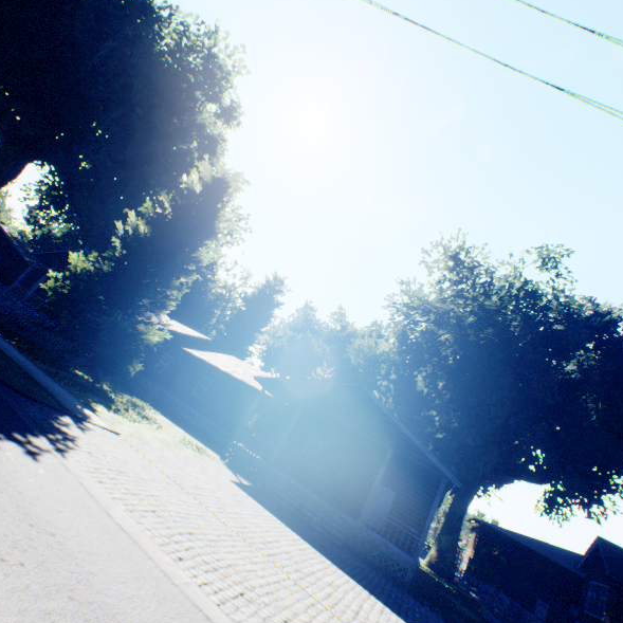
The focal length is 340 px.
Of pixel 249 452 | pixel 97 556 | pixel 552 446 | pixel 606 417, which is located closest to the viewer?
pixel 97 556

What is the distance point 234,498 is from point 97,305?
11.3 meters

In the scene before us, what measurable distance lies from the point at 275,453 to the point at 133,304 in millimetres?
10160

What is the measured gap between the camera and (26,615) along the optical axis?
2679mm

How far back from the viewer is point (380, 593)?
33.5ft

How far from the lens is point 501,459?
2595 centimetres

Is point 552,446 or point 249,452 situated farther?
point 552,446

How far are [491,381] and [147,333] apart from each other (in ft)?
93.3

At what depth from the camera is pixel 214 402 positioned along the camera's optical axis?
2513 cm

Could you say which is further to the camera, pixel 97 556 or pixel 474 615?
pixel 474 615

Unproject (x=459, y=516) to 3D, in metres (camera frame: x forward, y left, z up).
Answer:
(30.80, -13.47, -18.72)

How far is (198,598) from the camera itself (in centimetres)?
430

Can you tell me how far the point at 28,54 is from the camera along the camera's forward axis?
26.4 m

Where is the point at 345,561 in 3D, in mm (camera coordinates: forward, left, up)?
(11718, -1176, -8702)

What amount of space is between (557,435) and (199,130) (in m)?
51.3

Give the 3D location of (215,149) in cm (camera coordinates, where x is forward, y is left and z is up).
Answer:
(4555, 1295, 2170)

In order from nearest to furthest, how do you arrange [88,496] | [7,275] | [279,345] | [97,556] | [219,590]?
[97,556]
[219,590]
[88,496]
[7,275]
[279,345]

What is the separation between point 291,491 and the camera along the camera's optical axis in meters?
15.8

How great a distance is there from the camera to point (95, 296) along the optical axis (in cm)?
1606

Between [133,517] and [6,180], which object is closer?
[133,517]

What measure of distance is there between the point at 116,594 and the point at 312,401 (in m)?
14.8

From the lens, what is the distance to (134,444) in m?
9.91

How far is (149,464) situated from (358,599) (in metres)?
6.26
